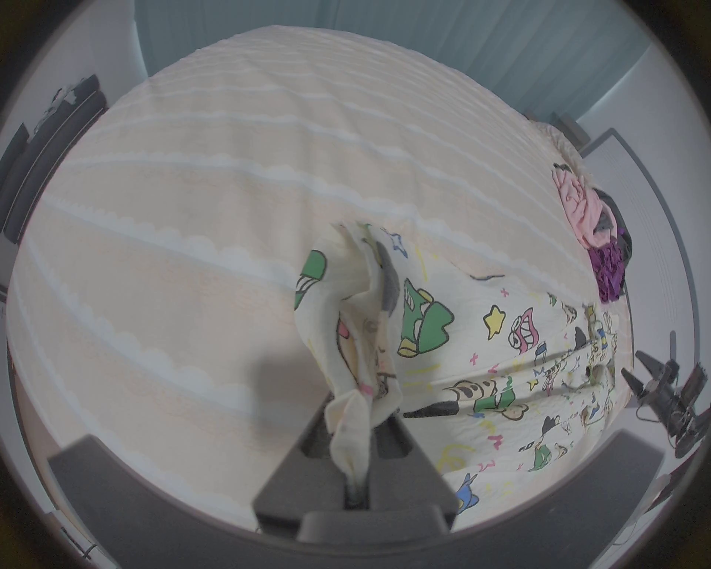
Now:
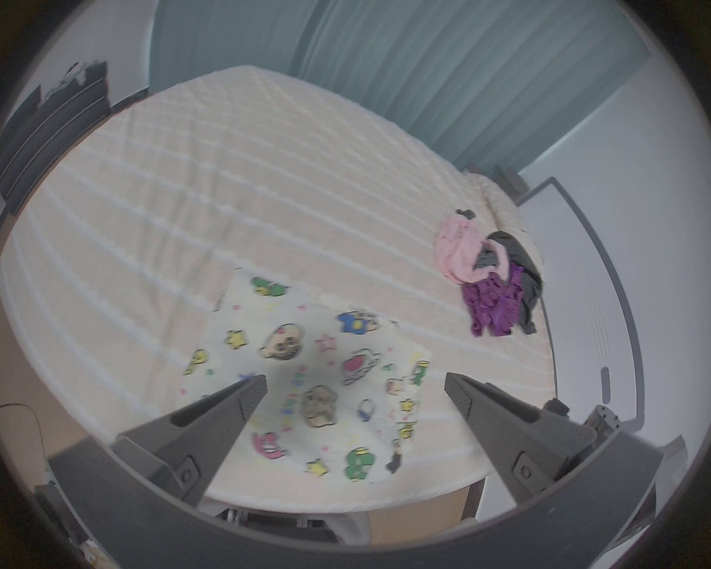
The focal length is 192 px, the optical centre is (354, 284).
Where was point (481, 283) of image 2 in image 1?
[604, 248]
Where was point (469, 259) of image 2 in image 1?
[594, 222]
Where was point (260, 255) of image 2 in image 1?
[475, 225]
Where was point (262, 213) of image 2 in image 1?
[442, 163]
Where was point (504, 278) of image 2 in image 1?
[617, 241]
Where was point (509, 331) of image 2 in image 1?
[618, 296]
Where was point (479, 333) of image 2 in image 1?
[605, 300]
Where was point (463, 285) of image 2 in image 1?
[590, 249]
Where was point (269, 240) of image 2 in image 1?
[473, 203]
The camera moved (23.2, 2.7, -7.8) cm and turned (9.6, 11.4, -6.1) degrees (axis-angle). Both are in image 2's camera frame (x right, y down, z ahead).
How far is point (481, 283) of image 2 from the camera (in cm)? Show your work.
Same point in image 1: (604, 248)
Lens distortion: too large to triangulate
Estimated depth ≈ 44.2 cm
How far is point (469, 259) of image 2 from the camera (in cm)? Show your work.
Same point in image 1: (594, 222)
Lens distortion: too large to triangulate
Estimated depth ≈ 45.0 cm
